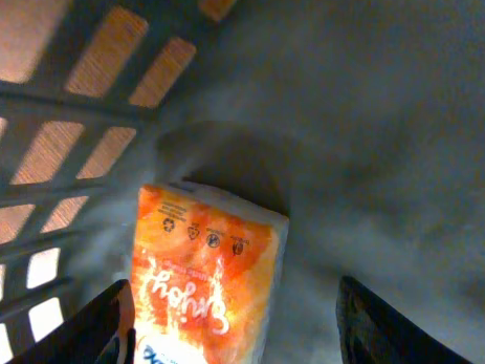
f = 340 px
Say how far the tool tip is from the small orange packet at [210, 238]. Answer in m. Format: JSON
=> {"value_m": 0.022}
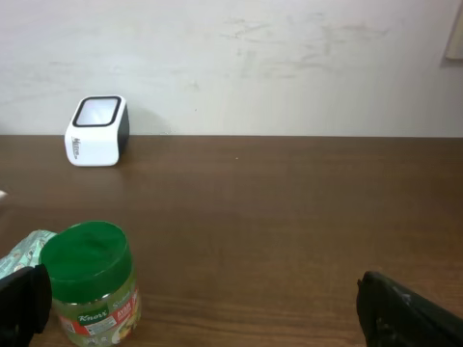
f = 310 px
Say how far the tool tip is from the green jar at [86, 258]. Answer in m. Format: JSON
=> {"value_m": 0.158}
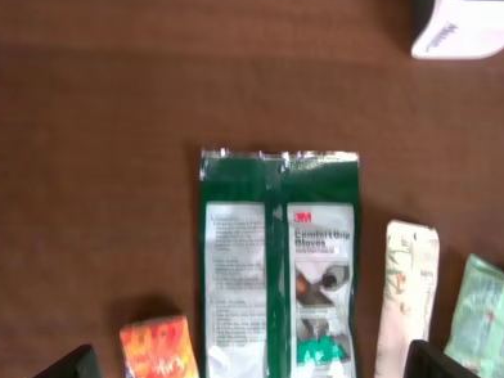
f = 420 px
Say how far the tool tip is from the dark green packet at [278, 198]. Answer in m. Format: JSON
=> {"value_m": 0.275}
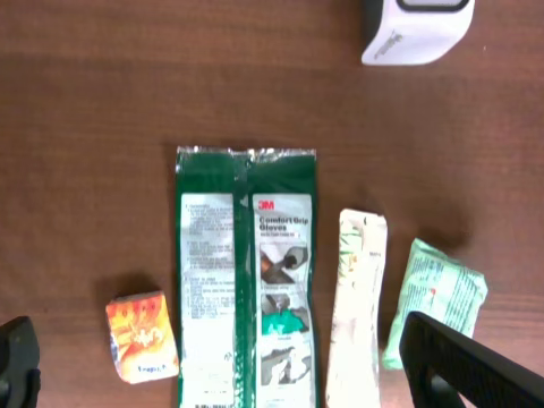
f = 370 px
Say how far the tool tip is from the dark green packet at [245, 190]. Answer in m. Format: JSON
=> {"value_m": 0.274}
